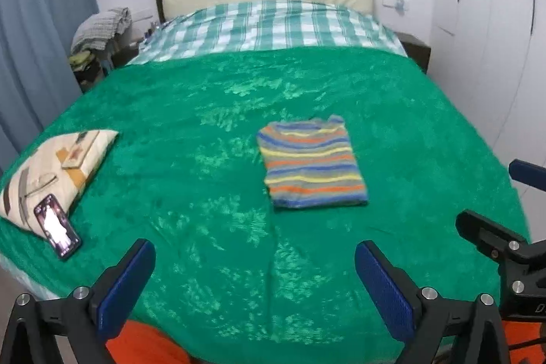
Is the small striped shirt nearer to the camera than the checked sheet, or the other way round? -> the small striped shirt
I need the width of the small striped shirt. Answer in mm. -> 202 millimetres
Depth-wise, which is further back, the cream patterned pillow or the lit phone? -> the cream patterned pillow
How distant is the cream patterned pillow at pixel column 55, row 172 from the green blanket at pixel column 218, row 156 in mm? -> 484 millimetres
